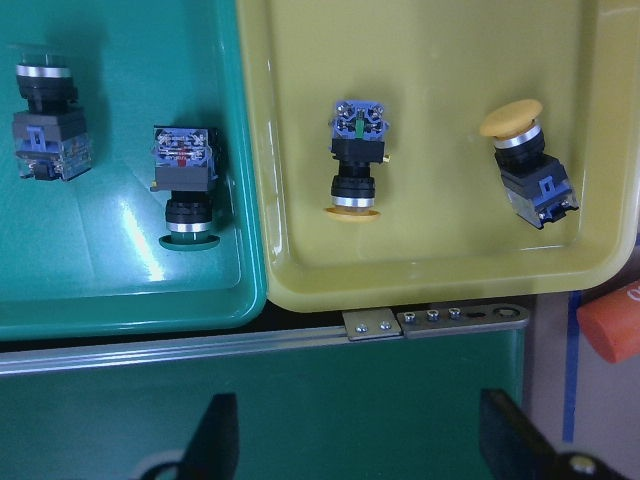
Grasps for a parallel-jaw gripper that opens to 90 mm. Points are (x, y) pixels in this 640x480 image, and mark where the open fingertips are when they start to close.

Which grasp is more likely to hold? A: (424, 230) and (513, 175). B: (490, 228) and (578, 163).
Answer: B

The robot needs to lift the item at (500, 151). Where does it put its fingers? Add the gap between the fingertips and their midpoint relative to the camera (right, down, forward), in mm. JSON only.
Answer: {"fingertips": [[483, 181], [551, 142]], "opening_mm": 51, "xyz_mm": [132, -53, 314]}

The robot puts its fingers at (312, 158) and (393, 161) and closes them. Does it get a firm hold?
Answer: Yes

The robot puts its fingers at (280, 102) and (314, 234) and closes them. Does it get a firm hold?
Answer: No

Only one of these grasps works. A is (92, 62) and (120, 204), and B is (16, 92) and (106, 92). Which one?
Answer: B

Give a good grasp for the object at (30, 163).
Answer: [[41, 42], [71, 187]]

